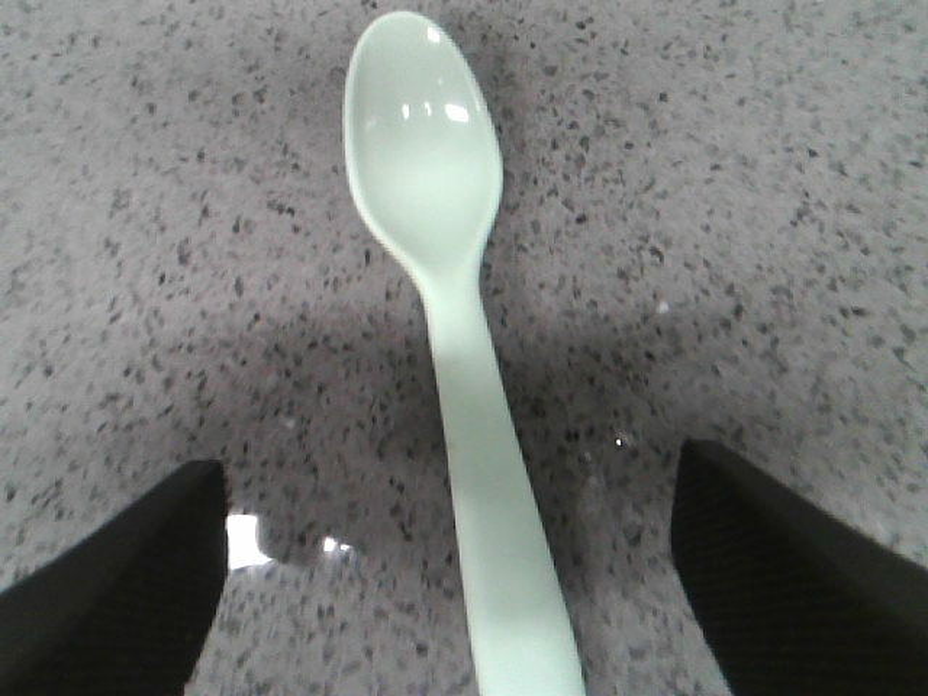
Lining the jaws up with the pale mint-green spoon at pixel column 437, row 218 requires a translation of 2 millimetres to the left and 36 millimetres up.
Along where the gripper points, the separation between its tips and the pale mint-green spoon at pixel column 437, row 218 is 48 millimetres.
